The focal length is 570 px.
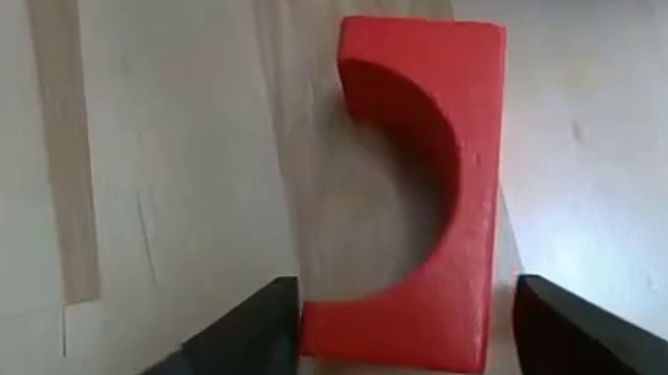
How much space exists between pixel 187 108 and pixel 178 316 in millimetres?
48

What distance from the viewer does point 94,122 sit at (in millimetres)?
137

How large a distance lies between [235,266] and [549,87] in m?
0.079

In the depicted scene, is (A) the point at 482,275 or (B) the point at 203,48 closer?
(A) the point at 482,275

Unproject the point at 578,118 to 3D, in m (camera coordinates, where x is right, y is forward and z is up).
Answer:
(0.053, 0.123, 0.015)

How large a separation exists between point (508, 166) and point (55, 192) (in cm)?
10.3

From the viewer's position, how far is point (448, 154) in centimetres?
10.7

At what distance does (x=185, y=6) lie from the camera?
0.142 m

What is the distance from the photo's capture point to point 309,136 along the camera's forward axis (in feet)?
0.425

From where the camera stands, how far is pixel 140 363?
120mm

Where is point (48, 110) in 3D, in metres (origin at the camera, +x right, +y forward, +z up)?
(-0.068, 0.139, 0.018)

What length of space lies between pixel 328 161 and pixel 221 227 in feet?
0.091

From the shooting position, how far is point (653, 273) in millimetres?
113

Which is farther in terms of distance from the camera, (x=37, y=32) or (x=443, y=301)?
(x=37, y=32)

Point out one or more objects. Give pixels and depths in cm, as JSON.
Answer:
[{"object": "red arch-shaped block", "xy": [476, 192], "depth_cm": 9.5}]

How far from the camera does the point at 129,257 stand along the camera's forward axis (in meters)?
0.127

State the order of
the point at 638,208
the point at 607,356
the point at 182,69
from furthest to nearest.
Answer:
the point at 182,69 → the point at 638,208 → the point at 607,356

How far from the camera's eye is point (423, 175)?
124 millimetres
